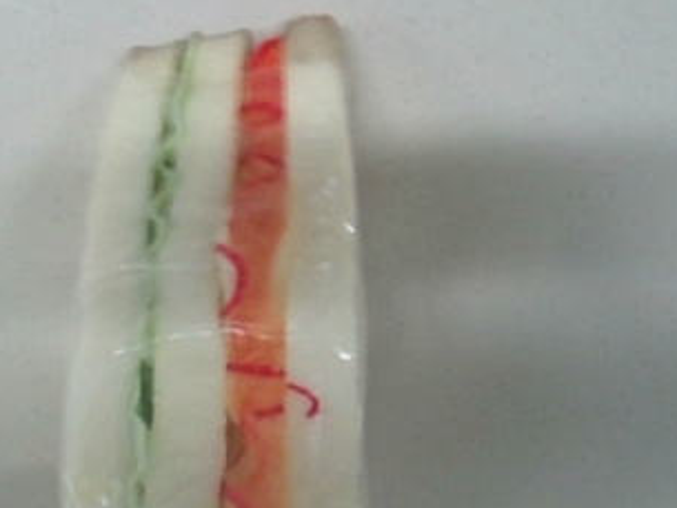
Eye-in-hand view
So how far away from us is the surface at column 589, row 109 in this picture? In cm, please.
Roughly 20.2 cm.
How far is the surface at column 558, row 52 from where the picture was taken? In cm, please.
19.8 cm or so.
Under 30 cm from the camera, the surface at column 329, row 280? Answer yes or no.
yes
How far does the surface at column 433, row 458 lie from the point of view of this shot? In cm, please.
That's 22.0 cm.
What distance separates the surface at column 329, row 280 from the surface at column 23, row 116? In cm, please.
It's about 9.5 cm.
How do the surface at column 334, row 149 and the surface at column 531, row 473 compare, which is closer to the camera?
The surface at column 334, row 149 is closer to the camera.
How far off is the surface at column 23, row 116 from whoever took this picture? In cm, please.
Its depth is about 19.1 cm.
